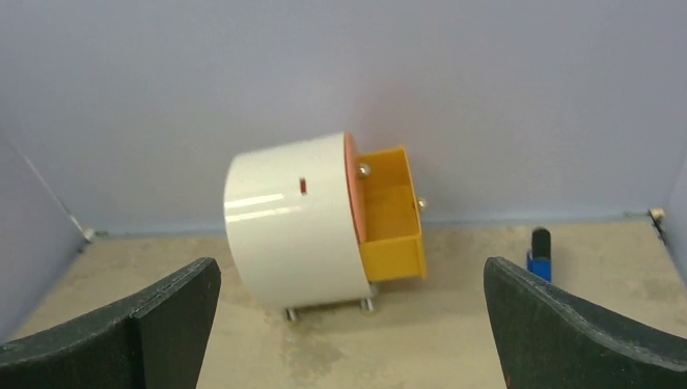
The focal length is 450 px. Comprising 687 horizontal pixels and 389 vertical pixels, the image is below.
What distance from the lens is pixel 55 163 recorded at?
3.017ft

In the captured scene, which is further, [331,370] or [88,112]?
[88,112]

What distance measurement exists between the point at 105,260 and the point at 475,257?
74.0 centimetres

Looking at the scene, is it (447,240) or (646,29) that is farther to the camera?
(447,240)

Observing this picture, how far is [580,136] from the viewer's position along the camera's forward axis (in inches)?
27.37

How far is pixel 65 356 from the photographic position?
0.232 ft

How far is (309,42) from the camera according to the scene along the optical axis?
677mm

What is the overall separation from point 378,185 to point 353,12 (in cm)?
26.4

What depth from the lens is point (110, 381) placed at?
0.08m

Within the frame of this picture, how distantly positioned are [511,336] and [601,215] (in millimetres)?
762

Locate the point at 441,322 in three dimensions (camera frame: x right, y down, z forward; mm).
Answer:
(146, 190, 656)

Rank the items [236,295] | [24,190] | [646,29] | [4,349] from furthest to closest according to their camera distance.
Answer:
1. [24,190]
2. [236,295]
3. [646,29]
4. [4,349]

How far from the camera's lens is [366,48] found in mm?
669

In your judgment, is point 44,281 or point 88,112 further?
point 44,281

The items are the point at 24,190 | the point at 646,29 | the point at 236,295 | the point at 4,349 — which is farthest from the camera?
the point at 24,190

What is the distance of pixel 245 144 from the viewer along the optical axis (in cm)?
81.2

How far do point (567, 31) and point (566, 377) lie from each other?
63.3 cm

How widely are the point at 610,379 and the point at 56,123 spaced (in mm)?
986

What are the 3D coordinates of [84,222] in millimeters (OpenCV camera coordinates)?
(-582, 64, 1021)

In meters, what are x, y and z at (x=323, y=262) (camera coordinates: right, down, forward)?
(-0.026, 0.089, 0.578)

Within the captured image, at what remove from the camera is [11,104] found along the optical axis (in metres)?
0.84

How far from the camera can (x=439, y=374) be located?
59.0 cm

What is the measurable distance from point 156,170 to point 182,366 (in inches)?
33.09
